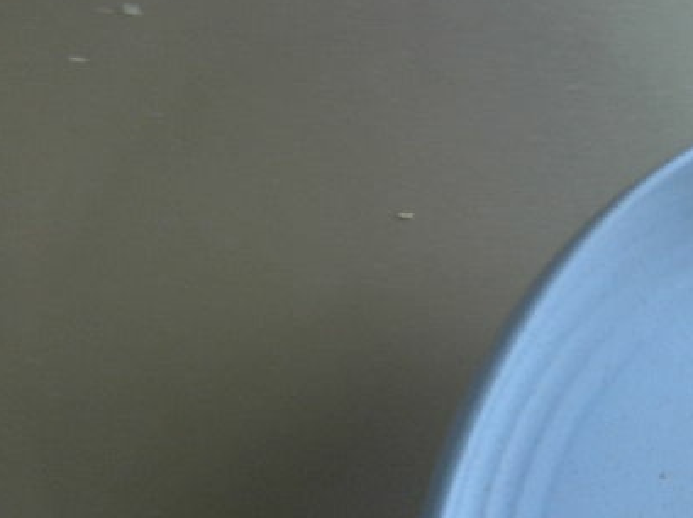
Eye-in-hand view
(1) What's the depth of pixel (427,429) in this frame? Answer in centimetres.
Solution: About 22.8 cm
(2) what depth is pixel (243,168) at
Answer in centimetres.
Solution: About 20.6 cm
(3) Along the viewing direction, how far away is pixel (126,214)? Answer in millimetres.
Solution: About 197 mm
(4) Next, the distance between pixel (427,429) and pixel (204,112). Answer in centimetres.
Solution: About 10.9 cm
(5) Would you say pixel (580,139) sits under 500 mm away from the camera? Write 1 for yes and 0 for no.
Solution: 1
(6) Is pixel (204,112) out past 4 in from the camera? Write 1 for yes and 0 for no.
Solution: 1
